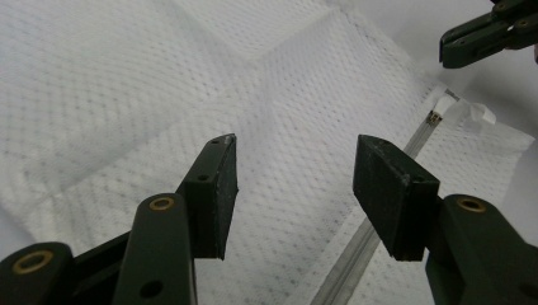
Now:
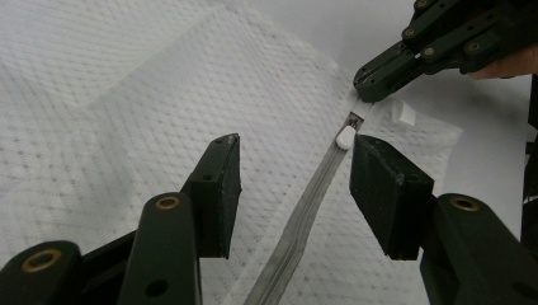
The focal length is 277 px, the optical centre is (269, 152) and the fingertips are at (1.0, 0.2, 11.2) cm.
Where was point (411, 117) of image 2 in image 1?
[492, 118]
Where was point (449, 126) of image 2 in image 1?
[522, 133]
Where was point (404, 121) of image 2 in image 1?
[485, 119]
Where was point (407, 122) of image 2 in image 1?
[489, 121]
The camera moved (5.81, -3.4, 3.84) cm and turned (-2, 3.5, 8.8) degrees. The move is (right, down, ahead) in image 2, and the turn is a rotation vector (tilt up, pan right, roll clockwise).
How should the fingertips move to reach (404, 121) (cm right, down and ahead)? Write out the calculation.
Same point in image 1: (485, 119)
Lens distortion: small
With the camera's turn undone = (485, 119) rotated by (2, -3.5, -8.8) degrees = (452, 81)
Disparity in x = 452 − 404 = 48 px
Pixels from centre = 452 − 269 = 183 px
Depth = (focal length × move right − pixels from centre × move ahead) ÷ disparity = (277 × 5.81 − 183 × 3.84) ÷ 48 = (1609.37 − 702.72) ÷ 48 = 906.65 ÷ 48 = 18.9 cm
Right of the camera = (x − centre x) × depth ÷ focal length = (404 − 269) × 18.9 ÷ 277 = 9.2 cm
Down from the camera = (y − centre y) × depth ÷ focal length = (121 − 152) × 18.9 ÷ 277 = -2.1 cm
From the fingertips = (right, down, depth) − fingertips = (9.2, -2.1, 18.9) − (1.0, 0.2, 11.2) = (8.2, -2.3, 7.7) cm
Would the fingertips close on that exact spot? no
